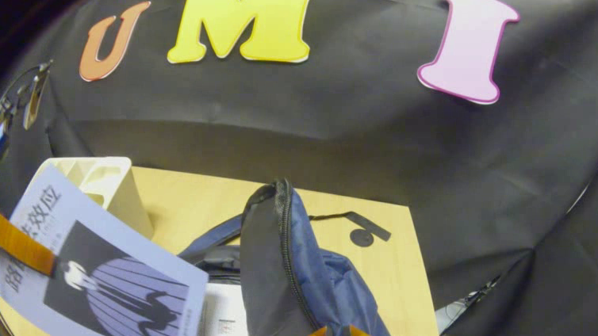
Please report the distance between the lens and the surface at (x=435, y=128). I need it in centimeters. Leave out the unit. 49.6
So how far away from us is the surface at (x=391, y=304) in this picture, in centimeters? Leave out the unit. 39.4
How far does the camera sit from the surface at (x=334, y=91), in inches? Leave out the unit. 20.3
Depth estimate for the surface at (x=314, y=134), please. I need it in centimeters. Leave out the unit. 57.6
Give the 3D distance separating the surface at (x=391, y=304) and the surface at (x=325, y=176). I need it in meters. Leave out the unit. 0.378
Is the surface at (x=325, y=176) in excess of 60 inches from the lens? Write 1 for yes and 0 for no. 0
